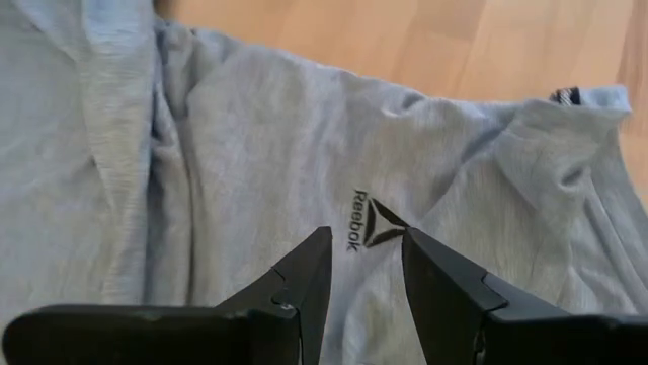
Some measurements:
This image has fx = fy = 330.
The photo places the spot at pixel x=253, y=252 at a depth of 192 millimeters.
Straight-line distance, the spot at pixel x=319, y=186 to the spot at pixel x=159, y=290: 112 millimeters.
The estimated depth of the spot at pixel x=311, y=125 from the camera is 214 millimeters.
